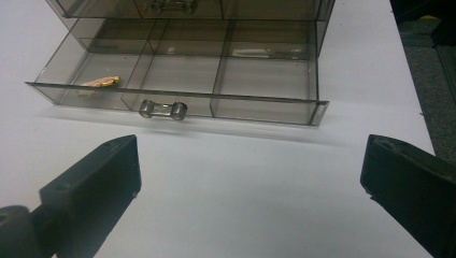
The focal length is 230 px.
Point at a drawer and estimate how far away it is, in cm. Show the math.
Pixel: (230, 67)
Edge pixels: (51, 57), (316, 73)
Span in pixels = √((316 − 51)² + (73 − 57)²) = 265 px
Physical span ≈ 22.4 cm
Depth = focal length × physical span / span in pixels = 230 × 22.4 / 265 = 19.4 cm
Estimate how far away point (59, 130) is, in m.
0.20
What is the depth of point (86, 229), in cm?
6.2
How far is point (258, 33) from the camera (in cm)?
21.5
